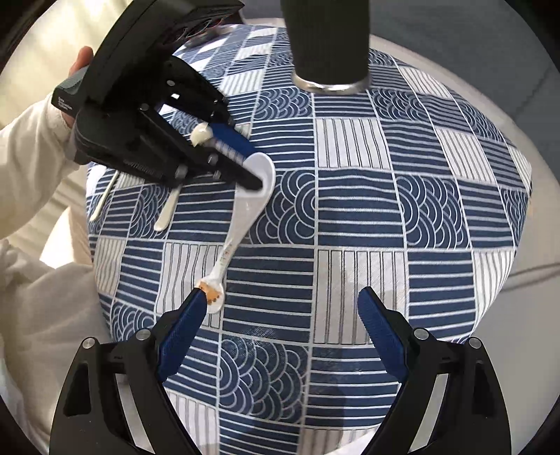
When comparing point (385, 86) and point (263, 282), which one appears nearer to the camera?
point (263, 282)

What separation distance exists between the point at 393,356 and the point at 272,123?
0.253 metres

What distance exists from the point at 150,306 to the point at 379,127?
315 millimetres

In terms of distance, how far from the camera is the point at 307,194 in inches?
7.59

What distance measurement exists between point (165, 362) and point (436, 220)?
216mm

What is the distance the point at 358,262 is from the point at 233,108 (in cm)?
25.8

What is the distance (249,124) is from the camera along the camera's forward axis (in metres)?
0.244

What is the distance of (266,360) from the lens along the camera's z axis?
5.89 inches

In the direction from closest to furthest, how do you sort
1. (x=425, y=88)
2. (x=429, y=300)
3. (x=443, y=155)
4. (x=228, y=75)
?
(x=429, y=300), (x=443, y=155), (x=425, y=88), (x=228, y=75)

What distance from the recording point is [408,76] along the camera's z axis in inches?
9.23

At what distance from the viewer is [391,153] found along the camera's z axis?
191mm

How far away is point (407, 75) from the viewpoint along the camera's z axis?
0.774 feet

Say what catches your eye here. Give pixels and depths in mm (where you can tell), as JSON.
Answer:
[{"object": "black utensil cup", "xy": [329, 38]}, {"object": "blue patterned tablecloth", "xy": [385, 209], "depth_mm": 172}, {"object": "white ceramic spoon", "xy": [242, 224], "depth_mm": 186}]

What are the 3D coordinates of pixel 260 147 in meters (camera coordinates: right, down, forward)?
(-0.022, -0.092, 0.226)

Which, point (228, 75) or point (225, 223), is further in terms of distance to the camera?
point (228, 75)

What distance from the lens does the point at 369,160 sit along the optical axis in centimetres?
19.2

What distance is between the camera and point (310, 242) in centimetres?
17.6

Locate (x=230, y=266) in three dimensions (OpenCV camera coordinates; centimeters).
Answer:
(-4.4, 3.1, 18.4)
